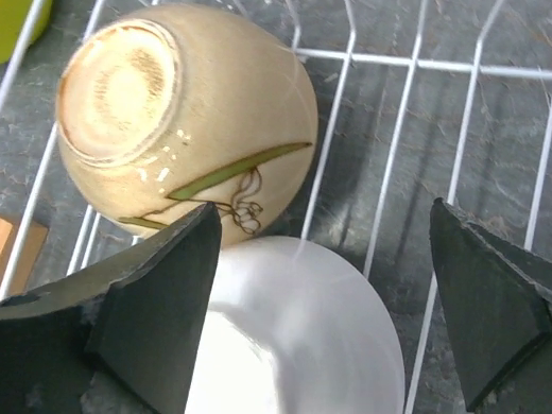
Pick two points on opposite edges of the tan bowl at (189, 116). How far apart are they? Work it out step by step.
True size ≈ 10.6 cm
Opposite edges: (56, 107), (316, 137)
Apparent size = sqrt((316 - 56)^2 + (137 - 107)^2) = 262 px
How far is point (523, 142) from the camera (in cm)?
20.7
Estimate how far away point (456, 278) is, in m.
0.120
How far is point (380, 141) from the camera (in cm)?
23.0
